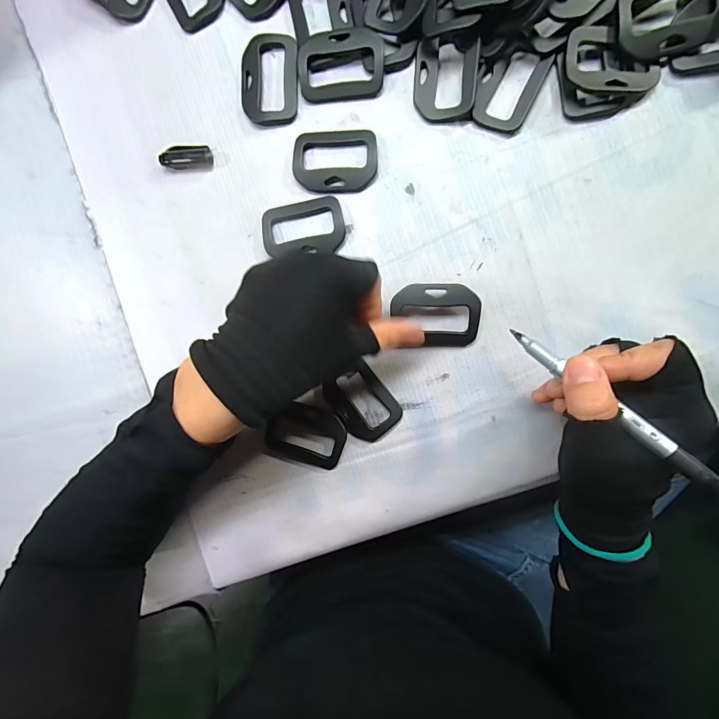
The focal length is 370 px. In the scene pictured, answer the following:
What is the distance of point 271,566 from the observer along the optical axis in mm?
297

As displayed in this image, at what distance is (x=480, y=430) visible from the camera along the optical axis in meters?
0.27

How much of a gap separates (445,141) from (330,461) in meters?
0.24

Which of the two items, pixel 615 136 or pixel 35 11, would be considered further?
pixel 35 11

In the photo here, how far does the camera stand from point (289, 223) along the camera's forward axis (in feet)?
0.90

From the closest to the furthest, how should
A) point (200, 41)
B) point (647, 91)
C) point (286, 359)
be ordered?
1. point (286, 359)
2. point (647, 91)
3. point (200, 41)

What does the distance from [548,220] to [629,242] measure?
0.06 meters

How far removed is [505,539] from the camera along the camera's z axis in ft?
1.38

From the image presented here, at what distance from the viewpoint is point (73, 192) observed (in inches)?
11.68

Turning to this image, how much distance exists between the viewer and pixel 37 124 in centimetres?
29.9

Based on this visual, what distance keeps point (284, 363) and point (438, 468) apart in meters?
0.15

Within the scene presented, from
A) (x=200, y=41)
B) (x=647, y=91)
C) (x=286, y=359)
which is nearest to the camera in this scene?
(x=286, y=359)

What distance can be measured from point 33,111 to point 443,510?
45.1 centimetres

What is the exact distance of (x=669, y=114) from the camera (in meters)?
0.24

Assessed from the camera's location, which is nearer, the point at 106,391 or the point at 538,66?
the point at 538,66

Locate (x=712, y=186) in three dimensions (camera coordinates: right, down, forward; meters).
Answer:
(0.227, -0.112, 0.238)

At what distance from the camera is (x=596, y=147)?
9.67 inches

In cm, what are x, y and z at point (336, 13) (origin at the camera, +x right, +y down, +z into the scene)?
(-1.6, -24.6, 26.3)

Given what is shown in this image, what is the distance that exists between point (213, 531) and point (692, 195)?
417 millimetres

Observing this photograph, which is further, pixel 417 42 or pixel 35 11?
pixel 35 11

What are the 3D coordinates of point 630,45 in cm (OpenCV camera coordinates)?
(17.0, -19.7, 23.1)

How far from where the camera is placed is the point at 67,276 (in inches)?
11.88

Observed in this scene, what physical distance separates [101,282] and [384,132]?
248mm
